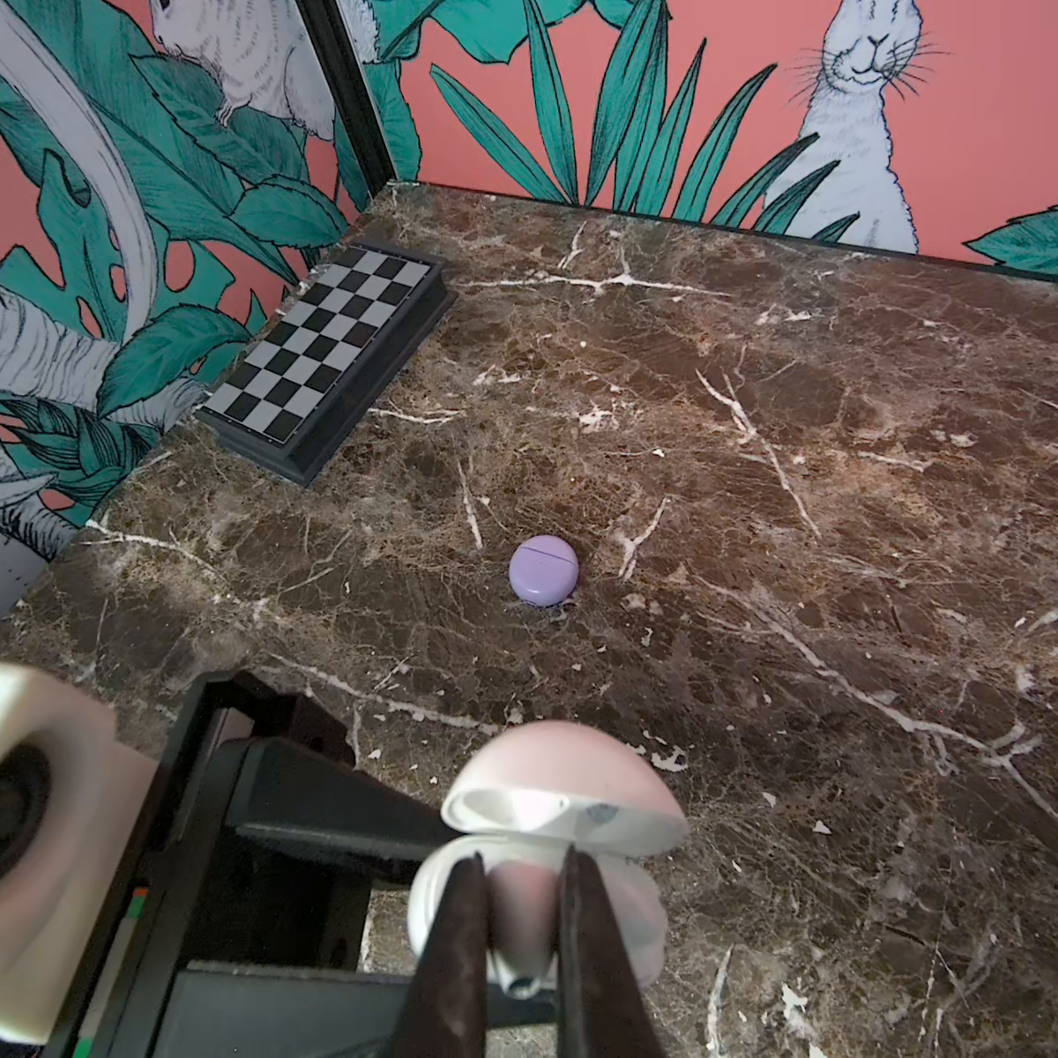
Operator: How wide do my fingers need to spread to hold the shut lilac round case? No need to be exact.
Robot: 2 inches.
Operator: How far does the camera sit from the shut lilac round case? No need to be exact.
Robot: 16 inches.
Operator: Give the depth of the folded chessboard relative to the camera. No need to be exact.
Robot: 21 inches.
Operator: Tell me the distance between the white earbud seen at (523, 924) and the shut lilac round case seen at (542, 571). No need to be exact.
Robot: 13 inches.
